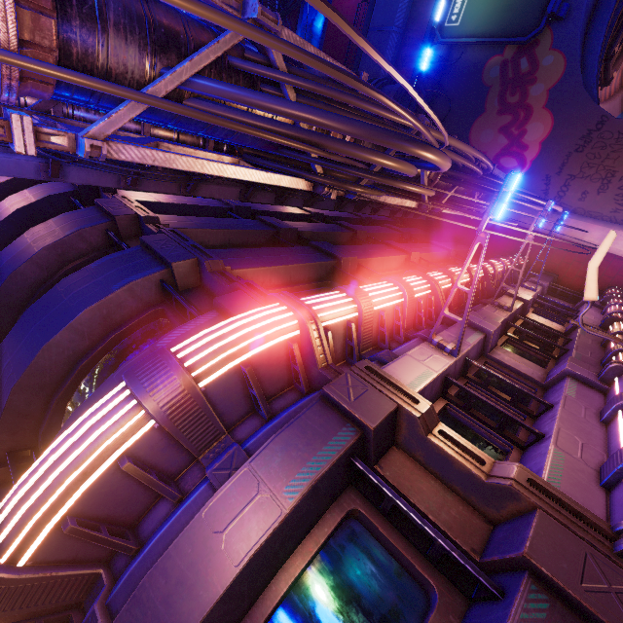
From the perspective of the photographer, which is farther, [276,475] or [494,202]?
[494,202]

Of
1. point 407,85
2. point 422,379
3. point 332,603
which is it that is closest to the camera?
point 407,85

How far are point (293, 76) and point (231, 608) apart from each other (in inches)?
243

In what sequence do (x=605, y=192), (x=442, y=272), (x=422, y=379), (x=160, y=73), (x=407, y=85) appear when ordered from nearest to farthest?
(x=407, y=85) < (x=160, y=73) < (x=422, y=379) < (x=442, y=272) < (x=605, y=192)

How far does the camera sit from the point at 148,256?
6.30m

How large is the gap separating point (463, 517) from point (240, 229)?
377 inches

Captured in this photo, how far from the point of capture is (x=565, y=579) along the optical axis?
94.2 inches

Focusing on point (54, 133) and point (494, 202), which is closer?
point (54, 133)

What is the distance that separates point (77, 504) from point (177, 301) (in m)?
3.35

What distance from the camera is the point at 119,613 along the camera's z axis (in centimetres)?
286

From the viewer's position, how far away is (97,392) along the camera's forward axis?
4.21m

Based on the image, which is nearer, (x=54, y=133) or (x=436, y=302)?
(x=54, y=133)

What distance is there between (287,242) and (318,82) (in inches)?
248

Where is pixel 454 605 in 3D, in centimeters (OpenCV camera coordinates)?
(126, 260, 275)

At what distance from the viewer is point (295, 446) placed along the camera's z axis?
3.30 meters

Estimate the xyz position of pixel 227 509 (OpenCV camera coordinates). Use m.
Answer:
(-0.81, 1.90, 2.98)

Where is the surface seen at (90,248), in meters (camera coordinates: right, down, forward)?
(-5.29, -1.50, 7.44)

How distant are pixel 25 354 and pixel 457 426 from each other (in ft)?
24.1

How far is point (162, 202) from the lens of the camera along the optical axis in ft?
36.4

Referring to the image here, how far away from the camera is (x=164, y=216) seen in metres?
9.55

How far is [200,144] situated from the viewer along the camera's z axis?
25.3 feet

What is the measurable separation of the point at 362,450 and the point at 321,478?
2.15 ft

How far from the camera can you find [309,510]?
10.2 feet
